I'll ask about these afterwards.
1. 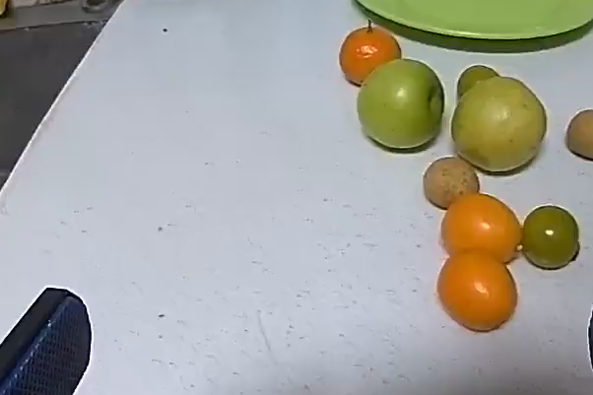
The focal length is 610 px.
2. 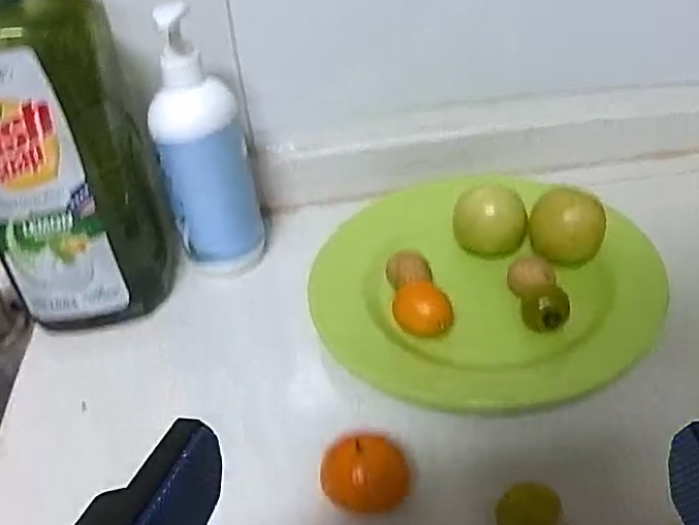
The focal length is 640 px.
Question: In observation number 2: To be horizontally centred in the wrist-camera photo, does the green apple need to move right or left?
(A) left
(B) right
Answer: A

